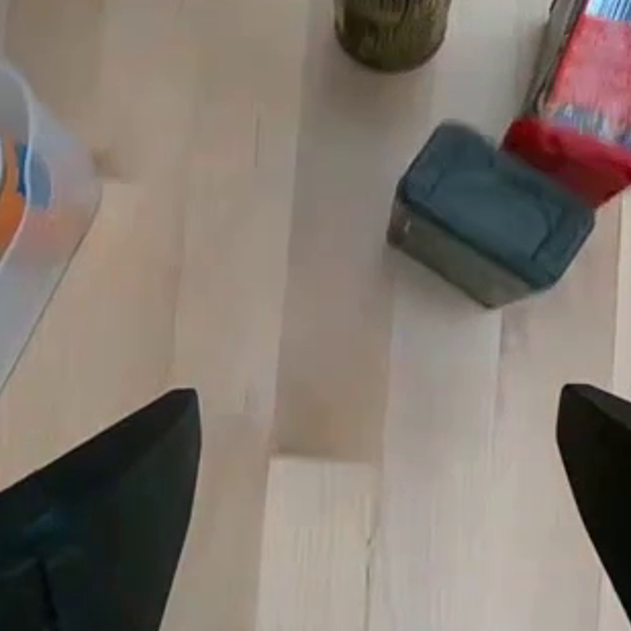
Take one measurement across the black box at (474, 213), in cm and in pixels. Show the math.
Physical span ~ 5.7 cm
Edges: (409, 169), (563, 273)
Apparent span = sqrt((563 - 409)**2 + (273 - 169)**2) = 186 px
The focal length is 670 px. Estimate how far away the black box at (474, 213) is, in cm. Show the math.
Distance = focal length * physical span / apparent span = 670 * 5.7 / 186 = 20.5 cm
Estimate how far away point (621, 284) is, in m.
0.280
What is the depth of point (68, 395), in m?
0.292
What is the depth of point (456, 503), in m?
0.277
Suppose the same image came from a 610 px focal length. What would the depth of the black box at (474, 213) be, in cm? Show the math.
Distance = focal length * physical span / apparent span = 610 * 5.7 / 186 = 18.7 cm
